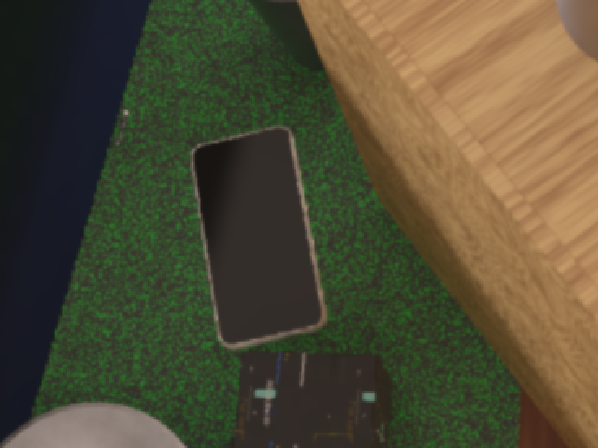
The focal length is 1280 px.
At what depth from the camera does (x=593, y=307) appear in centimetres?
44.5

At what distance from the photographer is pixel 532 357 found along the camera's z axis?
0.65 m

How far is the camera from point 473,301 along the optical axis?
0.72 m

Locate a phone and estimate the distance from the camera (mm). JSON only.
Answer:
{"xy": [257, 239], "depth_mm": 828}

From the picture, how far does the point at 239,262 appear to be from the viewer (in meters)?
0.82

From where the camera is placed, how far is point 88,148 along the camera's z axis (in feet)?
3.07

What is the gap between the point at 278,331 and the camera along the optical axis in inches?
31.57

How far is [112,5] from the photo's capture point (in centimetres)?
94.6
